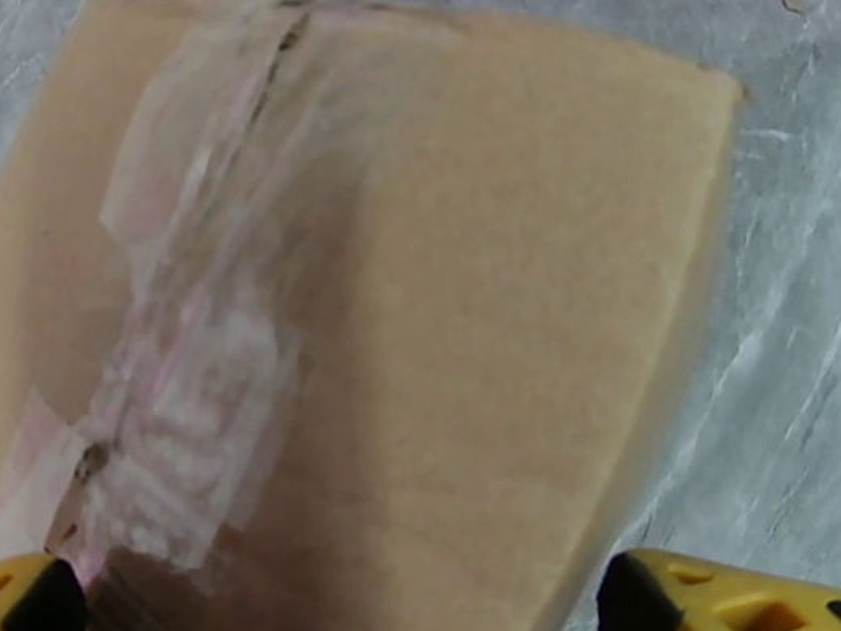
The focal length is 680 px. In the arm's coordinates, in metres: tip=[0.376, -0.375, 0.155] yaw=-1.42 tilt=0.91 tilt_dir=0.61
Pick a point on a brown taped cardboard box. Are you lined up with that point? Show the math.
Brown taped cardboard box: at (342, 628)
Going straight down, the gripper lands at: (362, 593)
Offset right in the picture ≈ 0.006 m, ignoring height (the point only appears left of the landing spot because of the viewpoint)
Offset up in the picture ≈ -0.002 m
Picture right, in the arm's axes = (cos(yaw), sin(yaw)) = (cos(-1.42), sin(-1.42)) = (0.150, -0.989)
Picture up, in the arm's axes = (-sin(yaw), cos(yaw)) = (0.989, 0.150)
Move = offset right × picture right + offset up × picture up = 0.006 × (0.150, -0.989) + (-0.002) × (0.989, 0.150) = (-0.001, -0.006) m
New position = tip + move = (0.376, -0.375) + (-0.001, -0.006) = (0.375, -0.381) m
Distance to move = √((-0.001)² + (-0.006)²) = 0.006 m
Lined up (within 0.02 m)? 0.006 < 0.02, so yes
